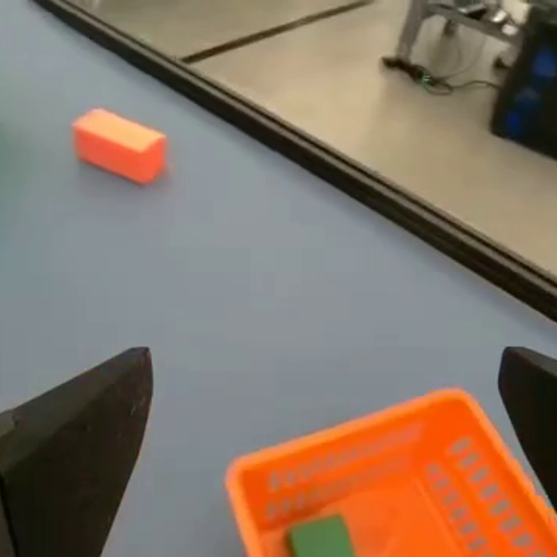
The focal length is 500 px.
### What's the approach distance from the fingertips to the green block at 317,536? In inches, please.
About 2.3 inches.

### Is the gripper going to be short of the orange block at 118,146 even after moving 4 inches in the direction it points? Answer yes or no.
yes

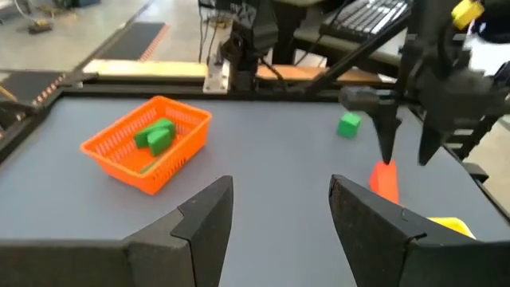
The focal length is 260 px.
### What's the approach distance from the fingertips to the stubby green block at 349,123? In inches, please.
About 13.7 inches.

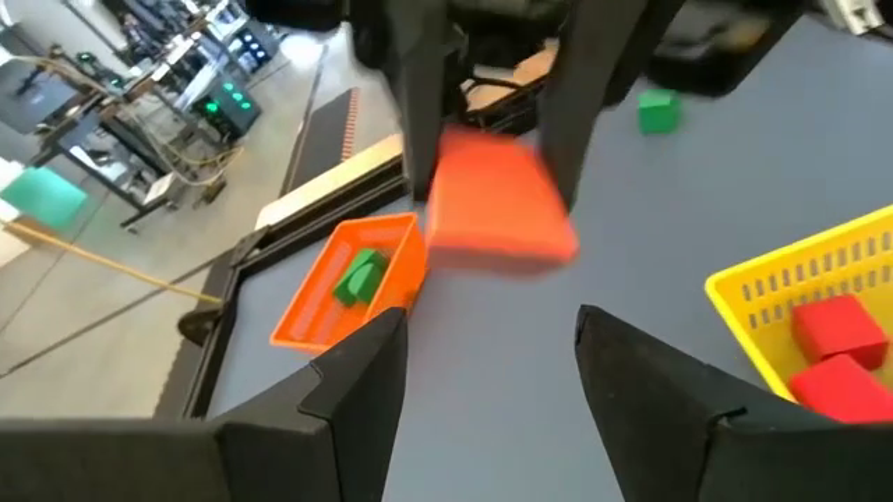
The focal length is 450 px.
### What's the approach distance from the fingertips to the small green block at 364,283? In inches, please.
About 12.6 inches.

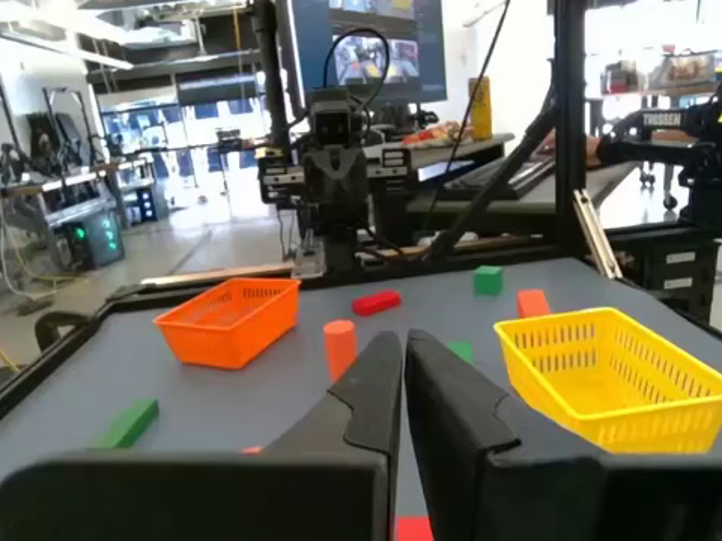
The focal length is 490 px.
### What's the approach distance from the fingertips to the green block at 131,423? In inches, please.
About 10.3 inches.

